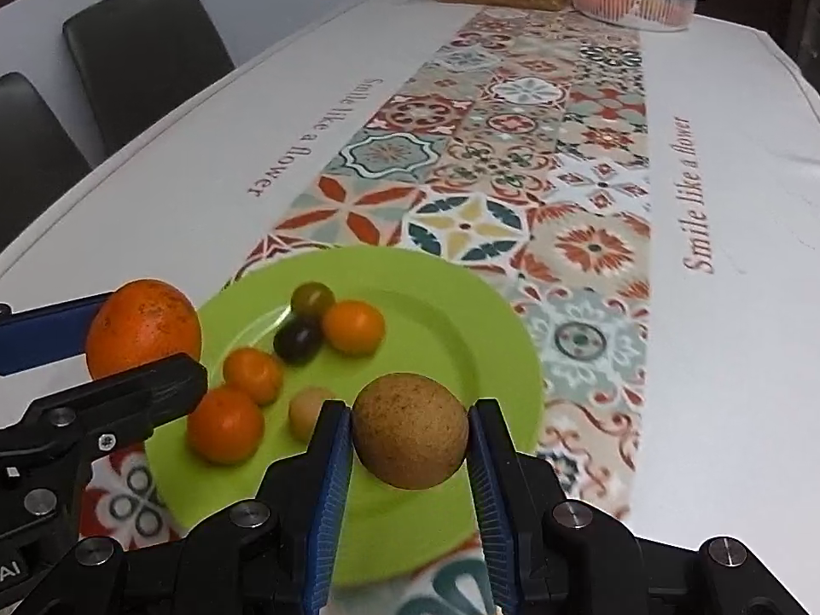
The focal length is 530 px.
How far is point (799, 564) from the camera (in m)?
0.183
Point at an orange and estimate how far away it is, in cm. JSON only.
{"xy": [148, 320], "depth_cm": 14.4}
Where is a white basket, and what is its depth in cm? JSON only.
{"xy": [650, 0], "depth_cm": 77.2}
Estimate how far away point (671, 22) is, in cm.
79.2
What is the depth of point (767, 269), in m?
0.341
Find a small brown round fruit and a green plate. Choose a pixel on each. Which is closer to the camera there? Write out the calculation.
Small brown round fruit: at (409, 420), depth ~ 10.8 cm
Green plate: at (451, 332), depth ~ 30.6 cm
Comparison: 10.8 < 30.6
Answer: small brown round fruit
